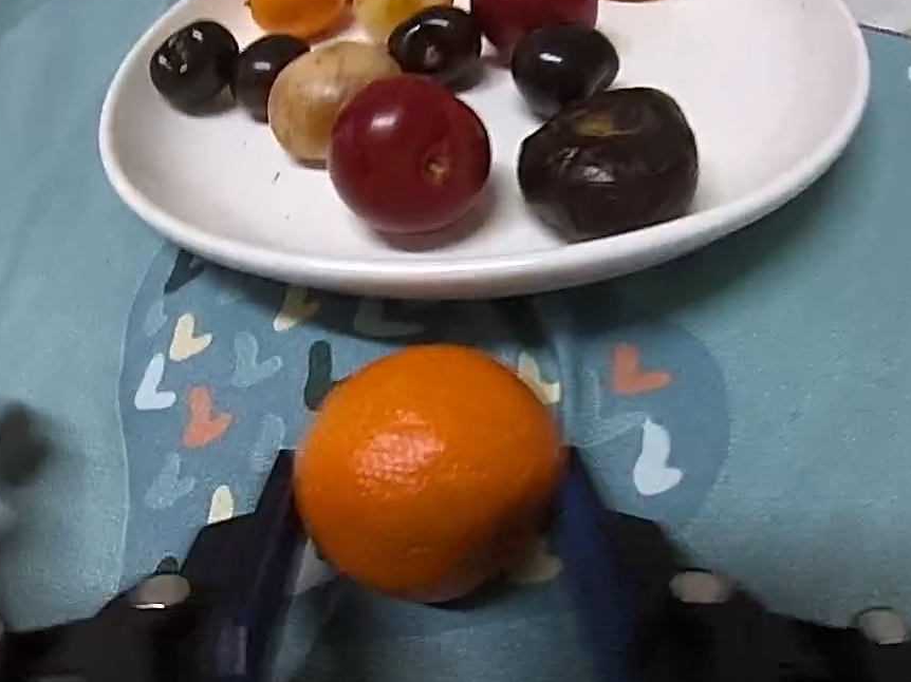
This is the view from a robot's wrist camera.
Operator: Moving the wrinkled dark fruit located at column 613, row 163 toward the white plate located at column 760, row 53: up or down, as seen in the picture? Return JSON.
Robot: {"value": "up"}
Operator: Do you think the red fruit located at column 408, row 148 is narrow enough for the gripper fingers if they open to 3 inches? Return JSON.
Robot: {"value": true}
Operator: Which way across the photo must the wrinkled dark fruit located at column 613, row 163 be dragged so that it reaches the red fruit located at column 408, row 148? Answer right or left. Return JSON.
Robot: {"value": "left"}
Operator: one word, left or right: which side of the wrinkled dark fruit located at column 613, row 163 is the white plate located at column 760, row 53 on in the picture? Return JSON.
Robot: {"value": "right"}
